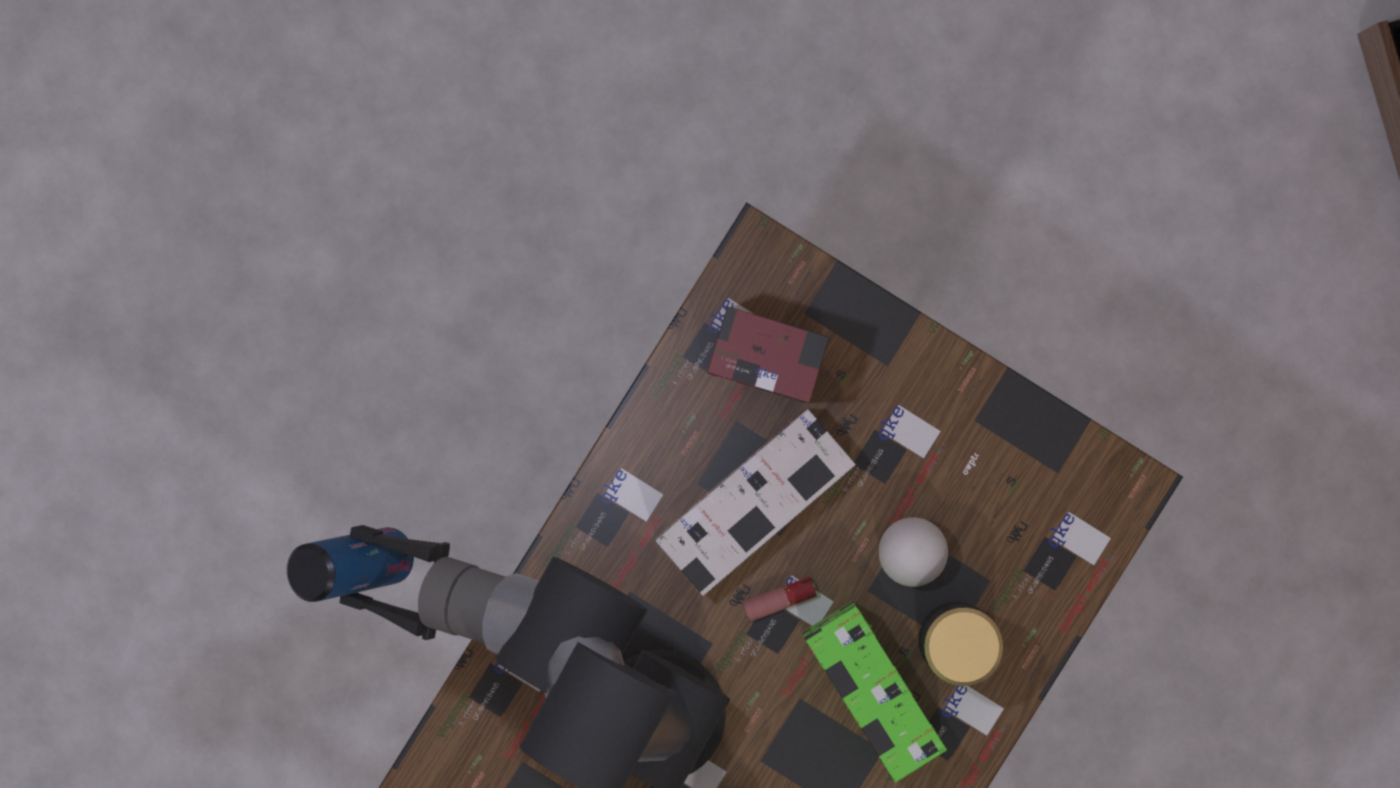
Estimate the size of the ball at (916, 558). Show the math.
Physical size ~ 6.6 cm
Edge pixels: (898, 521), (928, 582)
Size in the image = sqrt((928 - 898)**2 + (582 - 521)**2) = 68 px
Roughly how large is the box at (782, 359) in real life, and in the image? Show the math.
Physical size ~ 9.7 cm
Edge pixels: (717, 339), (818, 370)
Size in the image = sqrt((818 - 717)**2 + (370 - 339)**2) = 106 px
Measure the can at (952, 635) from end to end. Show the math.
Physical size ~ 8.1 cm
Edge pixels: (930, 613), (990, 673)
Size in the image = sqrt((990 - 930)**2 + (673 - 613)**2) = 85 px
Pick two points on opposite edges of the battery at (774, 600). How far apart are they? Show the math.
Physical size ~ 7.0 cm
Edge pixels: (746, 611), (814, 586)
Size in the image = sqrt((814 - 746)**2 + (611 - 586)**2) = 72 px
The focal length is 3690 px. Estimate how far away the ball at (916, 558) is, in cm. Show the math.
Distance = focal length * physical size / size in the image = 3690 * 6.6 / 68 = 358.1 cm
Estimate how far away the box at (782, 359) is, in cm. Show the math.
Distance = focal length * physical size / size in the image = 3690 * 9.7 / 106 = 337.7 cm
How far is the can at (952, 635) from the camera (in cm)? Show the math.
Distance = focal length * physical size / size in the image = 3690 * 8.1 / 85 = 351.6 cm
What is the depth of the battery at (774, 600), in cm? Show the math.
Distance = focal length * physical size / size in the image = 3690 * 7.0 / 72 = 358.8 cm
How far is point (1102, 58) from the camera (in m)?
4.410
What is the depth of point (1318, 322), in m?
4.410
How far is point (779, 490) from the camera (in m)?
3.522
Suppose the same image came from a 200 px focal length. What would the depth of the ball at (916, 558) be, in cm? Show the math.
Distance = focal length * physical size / size in the image = 200 * 6.6 / 68 = 19.4 cm
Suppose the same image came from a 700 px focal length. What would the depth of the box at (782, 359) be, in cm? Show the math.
Distance = focal length * physical size / size in the image = 700 * 9.7 / 106 = 64.1 cm
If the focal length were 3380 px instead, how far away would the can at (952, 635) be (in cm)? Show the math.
Distance = focal length * physical size / size in the image = 3380 * 8.1 / 85 = 322.1 cm
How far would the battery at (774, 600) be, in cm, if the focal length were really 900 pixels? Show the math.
Distance = focal length * physical size / size in the image = 900 * 7.0 / 72 = 87.5 cm
